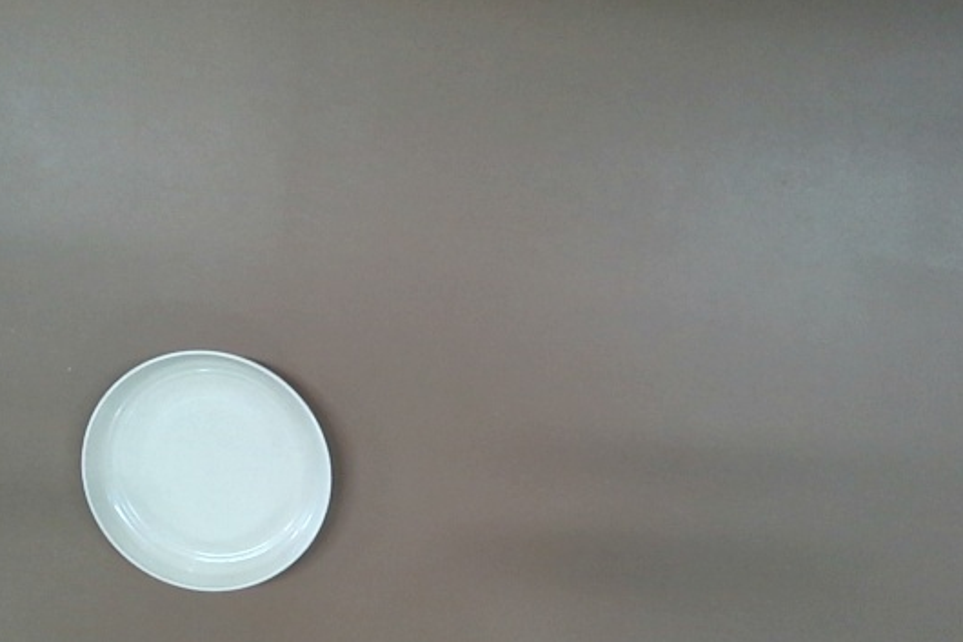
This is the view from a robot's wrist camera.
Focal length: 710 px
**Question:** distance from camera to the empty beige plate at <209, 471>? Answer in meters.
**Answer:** Roughly 0.578 meters.

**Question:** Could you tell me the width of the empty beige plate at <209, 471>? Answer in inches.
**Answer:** Around 7.8 inches across.

